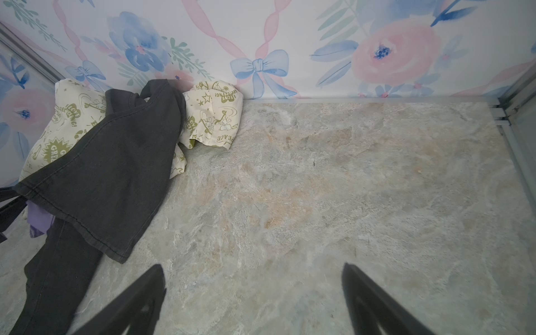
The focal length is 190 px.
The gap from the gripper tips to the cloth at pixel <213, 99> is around 44.2 centimetres.
